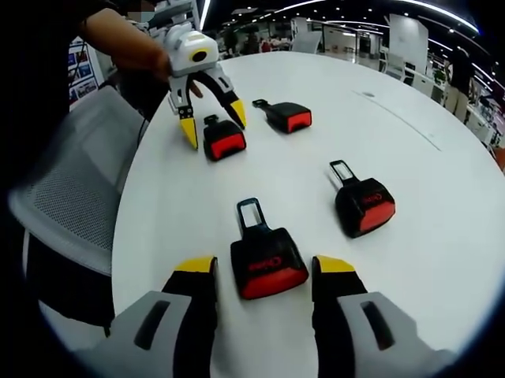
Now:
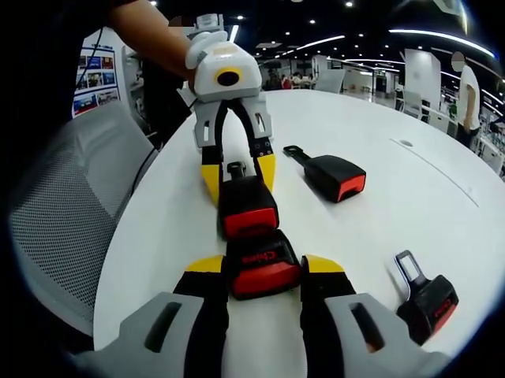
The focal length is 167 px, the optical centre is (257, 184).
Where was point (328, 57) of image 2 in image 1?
[308, 19]
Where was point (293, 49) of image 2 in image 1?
[270, 12]
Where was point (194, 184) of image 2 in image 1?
[183, 137]
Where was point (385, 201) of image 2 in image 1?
[332, 132]
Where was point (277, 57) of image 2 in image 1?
[254, 21]
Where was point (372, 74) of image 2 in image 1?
[355, 35]
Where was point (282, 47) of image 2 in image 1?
[258, 11]
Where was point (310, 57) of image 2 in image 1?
[289, 19]
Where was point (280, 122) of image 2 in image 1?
[253, 82]
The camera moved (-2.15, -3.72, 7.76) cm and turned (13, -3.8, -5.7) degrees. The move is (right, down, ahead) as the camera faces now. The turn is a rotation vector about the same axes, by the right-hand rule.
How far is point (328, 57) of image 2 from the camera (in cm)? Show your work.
Same point in image 1: (308, 19)
Lens distortion: too large to triangulate
Depth by eye ≈ 439.6 cm
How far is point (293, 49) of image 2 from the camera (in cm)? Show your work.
Same point in image 1: (270, 12)
Lens distortion: too large to triangulate
Depth by eye ≈ 452.5 cm
